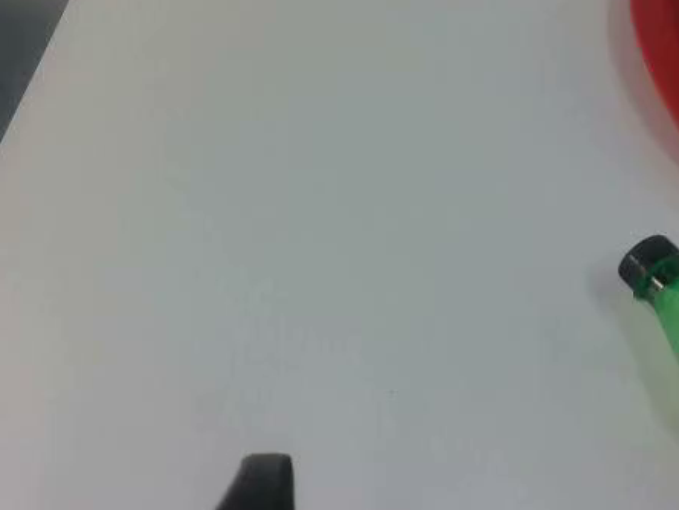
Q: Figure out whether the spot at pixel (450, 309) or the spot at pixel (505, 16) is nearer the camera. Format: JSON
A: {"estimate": "spot at pixel (450, 309)"}
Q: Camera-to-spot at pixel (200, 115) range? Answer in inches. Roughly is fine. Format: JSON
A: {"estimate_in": 23}
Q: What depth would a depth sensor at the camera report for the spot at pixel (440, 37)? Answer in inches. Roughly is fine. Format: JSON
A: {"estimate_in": 25}
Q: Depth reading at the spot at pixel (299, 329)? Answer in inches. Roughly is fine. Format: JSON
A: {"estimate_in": 19}
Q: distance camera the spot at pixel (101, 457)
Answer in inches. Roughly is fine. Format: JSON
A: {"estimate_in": 17}
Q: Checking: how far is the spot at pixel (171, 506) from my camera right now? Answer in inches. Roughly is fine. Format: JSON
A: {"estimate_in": 17}
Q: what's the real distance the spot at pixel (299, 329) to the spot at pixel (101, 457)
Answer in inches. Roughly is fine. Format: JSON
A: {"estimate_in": 5}
